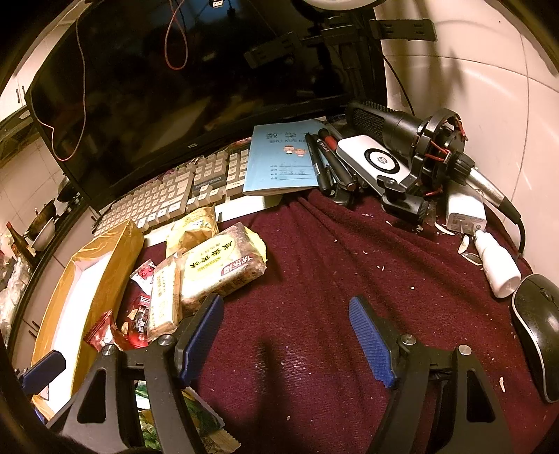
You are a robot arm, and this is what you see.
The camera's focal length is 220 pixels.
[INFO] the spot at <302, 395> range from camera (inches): 4.1
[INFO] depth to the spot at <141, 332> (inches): 5.9
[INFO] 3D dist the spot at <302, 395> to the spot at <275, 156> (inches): 10.3
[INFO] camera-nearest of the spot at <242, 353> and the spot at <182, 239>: spot at <242, 353>
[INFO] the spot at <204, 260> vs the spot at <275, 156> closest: spot at <204, 260>
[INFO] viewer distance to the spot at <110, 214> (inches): 13.8
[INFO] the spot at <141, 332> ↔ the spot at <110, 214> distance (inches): 13.7
